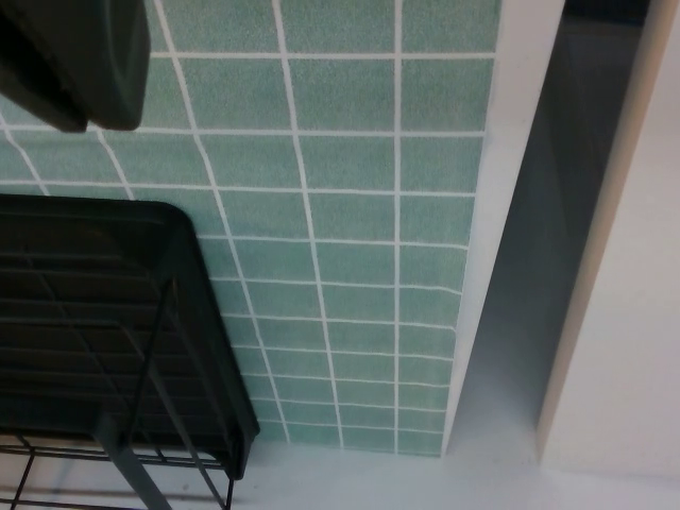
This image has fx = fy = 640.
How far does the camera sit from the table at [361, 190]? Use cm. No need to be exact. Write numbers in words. thirty-seven centimetres
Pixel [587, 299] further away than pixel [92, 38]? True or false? true
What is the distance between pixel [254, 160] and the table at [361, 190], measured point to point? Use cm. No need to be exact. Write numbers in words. six centimetres
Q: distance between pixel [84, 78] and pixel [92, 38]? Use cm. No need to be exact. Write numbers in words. one centimetre
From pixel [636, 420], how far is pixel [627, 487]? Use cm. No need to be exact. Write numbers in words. ten centimetres
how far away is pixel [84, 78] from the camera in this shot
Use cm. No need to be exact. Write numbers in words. nine centimetres
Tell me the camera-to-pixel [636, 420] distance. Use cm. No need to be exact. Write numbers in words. fifty-four centimetres
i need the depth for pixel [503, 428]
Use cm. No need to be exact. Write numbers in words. sixty-three centimetres
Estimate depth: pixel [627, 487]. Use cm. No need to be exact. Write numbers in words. fifty-nine centimetres
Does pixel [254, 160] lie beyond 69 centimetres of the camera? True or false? false
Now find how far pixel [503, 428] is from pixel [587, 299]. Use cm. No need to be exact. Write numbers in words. twenty-four centimetres
